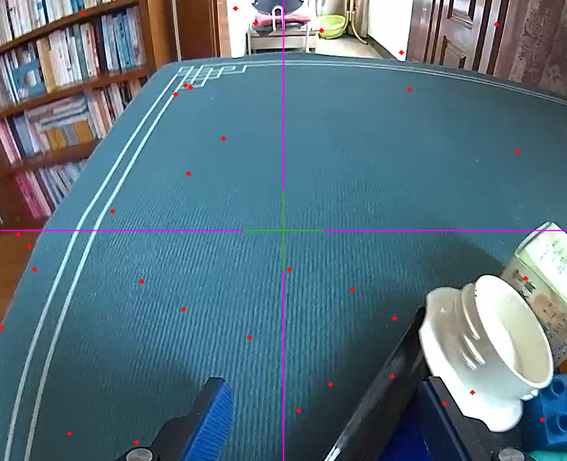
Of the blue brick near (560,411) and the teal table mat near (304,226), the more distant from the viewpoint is the teal table mat.
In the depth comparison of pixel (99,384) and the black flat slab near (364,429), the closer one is the black flat slab near (364,429).
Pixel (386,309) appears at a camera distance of 16.3 centimetres.
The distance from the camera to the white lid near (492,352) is 10.1 centimetres.
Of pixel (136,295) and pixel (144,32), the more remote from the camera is pixel (144,32).
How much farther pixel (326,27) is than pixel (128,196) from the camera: 345.0 centimetres.
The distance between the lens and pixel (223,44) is 126.0 centimetres.
